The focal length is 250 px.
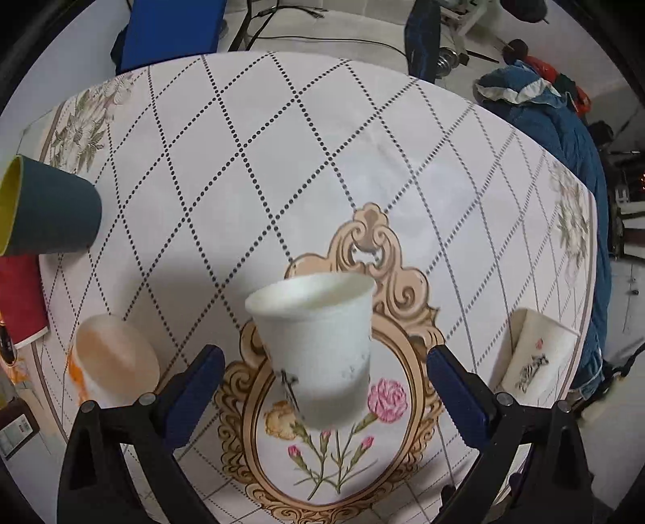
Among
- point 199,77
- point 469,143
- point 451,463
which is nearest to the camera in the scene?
point 199,77

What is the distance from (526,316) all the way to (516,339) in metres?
0.03

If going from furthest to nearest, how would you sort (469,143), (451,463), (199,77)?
(451,463), (469,143), (199,77)

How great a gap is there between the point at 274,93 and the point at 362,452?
35.5cm

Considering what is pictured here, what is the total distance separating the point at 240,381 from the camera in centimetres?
18.6

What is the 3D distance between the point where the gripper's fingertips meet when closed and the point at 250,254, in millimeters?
89

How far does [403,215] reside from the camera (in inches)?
7.56

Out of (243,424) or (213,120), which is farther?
(243,424)

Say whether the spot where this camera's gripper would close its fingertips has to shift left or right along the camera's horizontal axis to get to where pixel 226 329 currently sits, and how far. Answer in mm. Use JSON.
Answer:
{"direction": "left", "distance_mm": 77}

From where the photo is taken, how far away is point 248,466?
0.629 feet

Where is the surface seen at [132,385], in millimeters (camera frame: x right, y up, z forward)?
(-187, -110, 168)

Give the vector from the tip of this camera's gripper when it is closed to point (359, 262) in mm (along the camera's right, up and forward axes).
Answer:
(28, 43, 60)

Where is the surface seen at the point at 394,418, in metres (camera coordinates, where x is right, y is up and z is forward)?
(0.069, -0.143, 0.205)

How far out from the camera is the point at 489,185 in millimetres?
201

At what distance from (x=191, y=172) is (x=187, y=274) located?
83 mm

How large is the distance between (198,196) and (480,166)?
0.27 meters

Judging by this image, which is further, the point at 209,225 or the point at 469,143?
the point at 469,143

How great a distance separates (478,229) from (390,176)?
102mm

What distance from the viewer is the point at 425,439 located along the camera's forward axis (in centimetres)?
21.3

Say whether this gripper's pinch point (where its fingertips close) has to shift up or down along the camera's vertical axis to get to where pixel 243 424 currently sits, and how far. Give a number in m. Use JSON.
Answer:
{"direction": "down", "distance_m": 0.105}

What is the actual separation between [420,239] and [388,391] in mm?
139

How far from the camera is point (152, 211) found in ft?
0.55

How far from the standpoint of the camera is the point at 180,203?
0.558 ft

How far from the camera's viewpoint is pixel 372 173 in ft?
0.61

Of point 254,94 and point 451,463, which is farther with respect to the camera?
point 451,463

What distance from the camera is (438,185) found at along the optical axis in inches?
7.64

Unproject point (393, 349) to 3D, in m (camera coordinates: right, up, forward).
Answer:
(0.059, -0.065, 0.199)
